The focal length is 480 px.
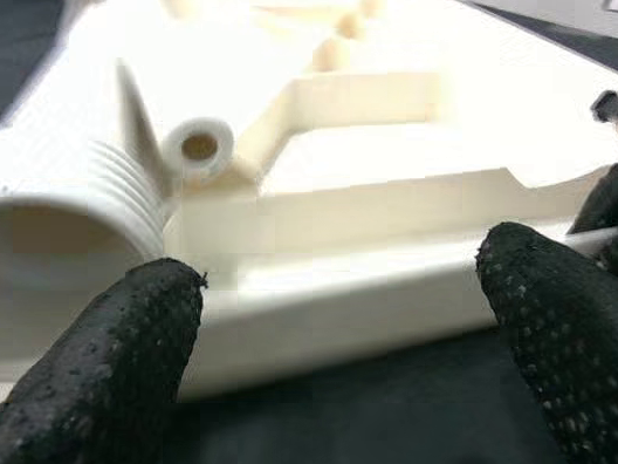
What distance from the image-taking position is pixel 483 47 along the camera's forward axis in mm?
307

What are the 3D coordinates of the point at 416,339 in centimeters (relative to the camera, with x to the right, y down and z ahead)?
(3.7, 3.7, 16.2)

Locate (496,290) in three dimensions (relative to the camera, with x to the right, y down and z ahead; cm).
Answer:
(3.6, 1.1, 9.0)

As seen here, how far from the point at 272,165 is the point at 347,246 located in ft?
0.303

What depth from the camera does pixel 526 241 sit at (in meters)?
0.089

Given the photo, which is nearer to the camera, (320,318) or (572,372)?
(572,372)

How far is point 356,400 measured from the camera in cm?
15.8

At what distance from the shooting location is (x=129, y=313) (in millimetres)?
73

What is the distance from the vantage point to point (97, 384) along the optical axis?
6.2 centimetres

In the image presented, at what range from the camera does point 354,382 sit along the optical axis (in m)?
0.157

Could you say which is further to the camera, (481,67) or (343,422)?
(481,67)

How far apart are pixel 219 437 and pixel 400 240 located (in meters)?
0.112

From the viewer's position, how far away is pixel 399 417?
154mm

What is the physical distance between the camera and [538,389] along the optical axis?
0.076 m

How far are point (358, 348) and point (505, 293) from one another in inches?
2.88

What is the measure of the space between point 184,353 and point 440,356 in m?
0.112

